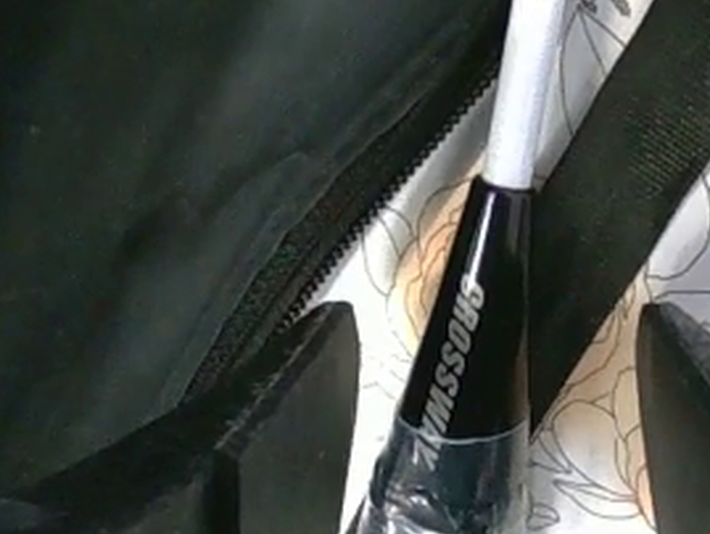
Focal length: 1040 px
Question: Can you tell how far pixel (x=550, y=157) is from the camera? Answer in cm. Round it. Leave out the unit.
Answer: 15

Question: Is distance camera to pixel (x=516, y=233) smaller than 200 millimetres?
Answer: yep

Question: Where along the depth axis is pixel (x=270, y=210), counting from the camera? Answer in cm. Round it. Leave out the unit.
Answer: 16

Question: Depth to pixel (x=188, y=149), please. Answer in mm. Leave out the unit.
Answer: 162

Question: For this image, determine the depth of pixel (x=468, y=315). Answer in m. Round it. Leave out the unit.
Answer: 0.14

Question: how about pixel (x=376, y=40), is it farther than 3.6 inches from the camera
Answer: yep

